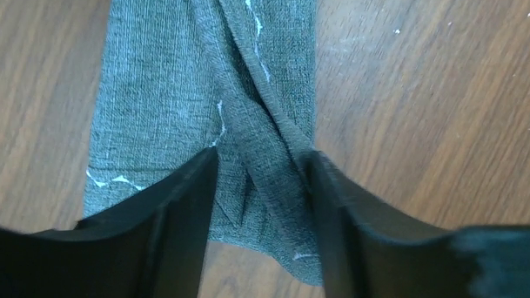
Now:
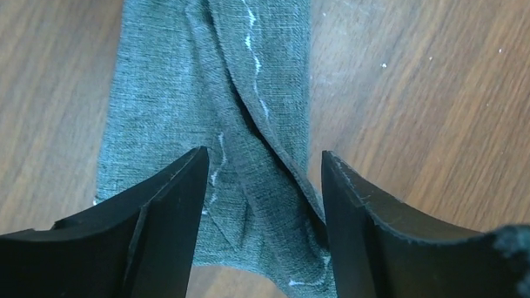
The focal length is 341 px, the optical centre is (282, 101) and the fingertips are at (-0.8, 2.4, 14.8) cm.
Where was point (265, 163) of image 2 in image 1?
[266, 129]
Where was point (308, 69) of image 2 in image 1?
[313, 33]
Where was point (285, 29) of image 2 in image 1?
out of view
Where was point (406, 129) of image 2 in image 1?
[422, 102]
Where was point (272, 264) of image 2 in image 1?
[275, 241]
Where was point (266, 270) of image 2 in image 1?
[269, 248]
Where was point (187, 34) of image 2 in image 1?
out of view
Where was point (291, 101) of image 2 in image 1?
[294, 66]
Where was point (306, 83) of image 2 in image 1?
[311, 47]
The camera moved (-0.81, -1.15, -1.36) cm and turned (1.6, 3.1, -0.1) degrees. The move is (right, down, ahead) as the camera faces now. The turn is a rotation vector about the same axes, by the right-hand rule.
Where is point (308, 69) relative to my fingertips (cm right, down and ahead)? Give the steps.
Same point in image 1: (313, 33)
Lens distortion: small
Without the rotation = (313, 33) rotated by (-1.6, -3.1, 0.1) degrees = (294, 43)
Disparity in y = 43 - 69 = -26 px
Pixels from centre = 43 - 101 = -58 px
Depth = (focal length * move down - pixels from centre * move ahead) / disparity = (341 * (-1.15) - (-58) * (-1.36)) / (-26) = (-392.15 - 78.88) / (-26) = -471.03 / (-26) = 18.1 cm
Right of the camera = (x - centre x) * depth / focal length = (308 - 282) * 18.1 / 341 = 1.4 cm
Down from the camera = (y - centre y) * depth / focal length = (69 - 101) * 18.1 / 341 = -1.7 cm
Offset = (right, down, depth) - fingertips = (1.4, -1.7, 18.1) - (-0.8, 2.4, 14.8) = (2.2, -4.1, 3.3) cm
Between the fingers? no
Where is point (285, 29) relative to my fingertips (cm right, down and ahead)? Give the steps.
Same point in image 1: out of view, so can't triangulate
Depth by eye: about 16.8 cm
Right of the camera = (x - centre x) * depth / focal length = (285 - 282) * 16.8 / 341 = 0.1 cm
Down from the camera = (y - centre y) * depth / focal length = (29 - 101) * 16.8 / 341 = -3.5 cm
Offset = (right, down, depth) - fingertips = (0.1, -3.5, 16.8) - (-0.8, 2.4, 14.8) = (0.9, -5.9, 2.0) cm
Between the fingers? no
